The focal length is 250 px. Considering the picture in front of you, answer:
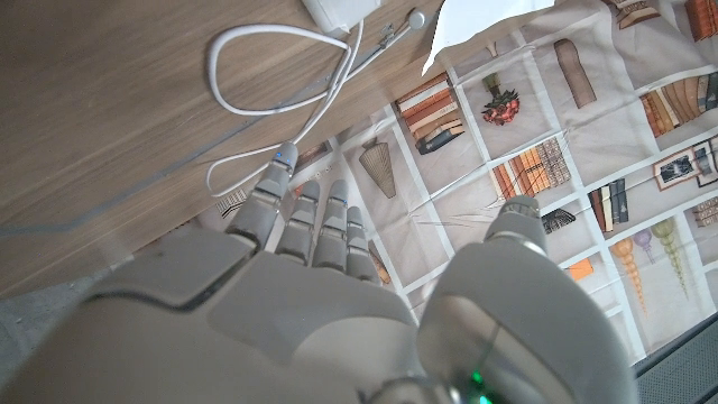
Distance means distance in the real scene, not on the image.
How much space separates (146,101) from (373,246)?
483 mm

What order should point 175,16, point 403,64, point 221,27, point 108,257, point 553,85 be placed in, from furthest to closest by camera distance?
point 553,85
point 108,257
point 403,64
point 221,27
point 175,16

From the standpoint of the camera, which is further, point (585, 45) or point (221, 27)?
point (585, 45)

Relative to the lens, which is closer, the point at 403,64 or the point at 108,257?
the point at 403,64

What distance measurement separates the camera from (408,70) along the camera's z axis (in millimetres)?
436

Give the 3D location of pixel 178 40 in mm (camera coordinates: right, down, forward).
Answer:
(-113, -97, 153)

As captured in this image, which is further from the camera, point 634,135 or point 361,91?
point 634,135

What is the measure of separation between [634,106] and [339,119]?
0.737m

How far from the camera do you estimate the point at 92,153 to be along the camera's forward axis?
199mm

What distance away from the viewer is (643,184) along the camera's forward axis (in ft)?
2.061

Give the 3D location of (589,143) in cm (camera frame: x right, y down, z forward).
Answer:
(55.9, -15.5, 61.6)

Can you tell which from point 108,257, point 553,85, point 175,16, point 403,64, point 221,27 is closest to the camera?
point 175,16

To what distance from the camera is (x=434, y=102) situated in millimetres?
590

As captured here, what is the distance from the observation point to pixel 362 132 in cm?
58.2

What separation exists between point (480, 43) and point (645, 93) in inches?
18.29

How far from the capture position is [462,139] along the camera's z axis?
1.967 feet

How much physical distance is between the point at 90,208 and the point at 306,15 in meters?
0.300

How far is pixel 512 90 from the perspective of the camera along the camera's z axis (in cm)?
60.0

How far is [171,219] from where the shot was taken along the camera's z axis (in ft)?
1.516

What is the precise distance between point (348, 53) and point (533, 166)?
21.91 inches

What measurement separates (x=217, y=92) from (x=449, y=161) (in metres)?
0.513

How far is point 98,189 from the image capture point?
0.247 meters

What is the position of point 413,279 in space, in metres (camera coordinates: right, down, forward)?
(0.122, 0.157, 0.613)
